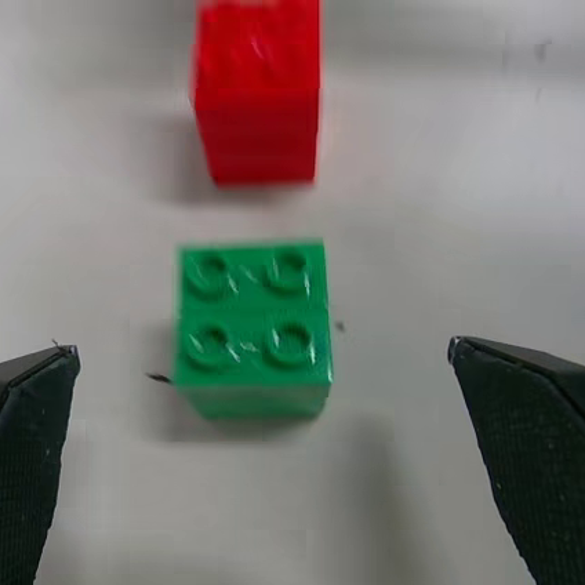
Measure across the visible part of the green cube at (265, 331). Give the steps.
Physical size: about 3.1 cm
Opposite edges: (176, 335), (328, 329)
Size in the image = sqrt((328 - 176)^2 + (335 - 329)^2) = 152 px
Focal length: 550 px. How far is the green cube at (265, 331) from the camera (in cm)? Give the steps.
Depth = focal length * physical size / size in the image = 550 * 3.1 / 152 = 11.2 cm
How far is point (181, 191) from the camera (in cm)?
15.9
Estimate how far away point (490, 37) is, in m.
0.165
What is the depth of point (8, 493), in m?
0.070
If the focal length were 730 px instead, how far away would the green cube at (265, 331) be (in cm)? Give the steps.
Depth = focal length * physical size / size in the image = 730 * 3.1 / 152 = 14.9 cm
